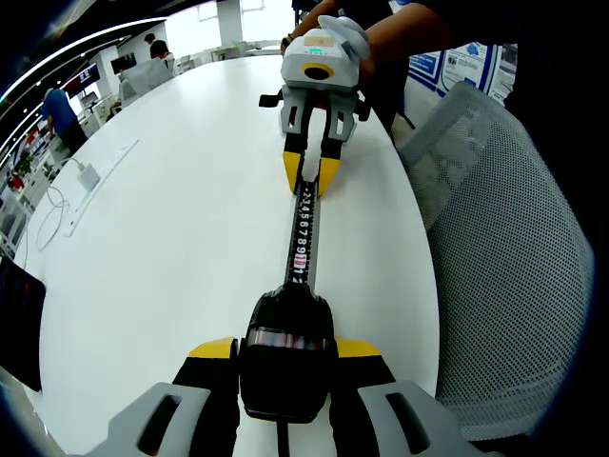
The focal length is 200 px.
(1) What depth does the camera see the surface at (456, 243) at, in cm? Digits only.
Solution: 19.5
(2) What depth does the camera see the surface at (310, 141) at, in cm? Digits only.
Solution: 30.4
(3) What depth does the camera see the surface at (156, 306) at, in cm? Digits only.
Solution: 16.3
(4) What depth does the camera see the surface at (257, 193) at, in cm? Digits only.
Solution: 23.9
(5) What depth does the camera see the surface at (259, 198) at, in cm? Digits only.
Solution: 23.5
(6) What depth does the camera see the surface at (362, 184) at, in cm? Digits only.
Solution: 25.2
